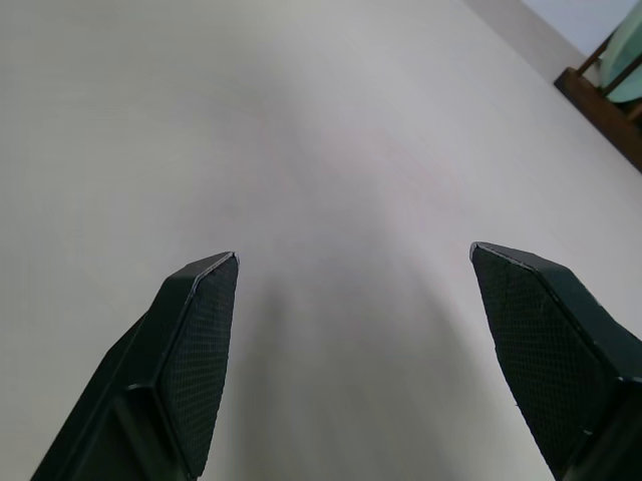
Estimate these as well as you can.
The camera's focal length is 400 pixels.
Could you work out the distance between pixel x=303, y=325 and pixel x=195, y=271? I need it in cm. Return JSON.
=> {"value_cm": 6.3}
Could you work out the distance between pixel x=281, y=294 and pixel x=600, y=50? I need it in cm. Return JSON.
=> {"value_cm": 45.6}
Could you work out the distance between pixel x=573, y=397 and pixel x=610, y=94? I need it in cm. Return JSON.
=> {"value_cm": 43.9}
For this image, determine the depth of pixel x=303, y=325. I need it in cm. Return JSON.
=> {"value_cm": 13.5}
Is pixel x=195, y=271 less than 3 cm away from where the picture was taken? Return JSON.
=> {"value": false}
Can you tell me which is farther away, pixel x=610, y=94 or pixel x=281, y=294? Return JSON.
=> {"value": "pixel x=610, y=94"}
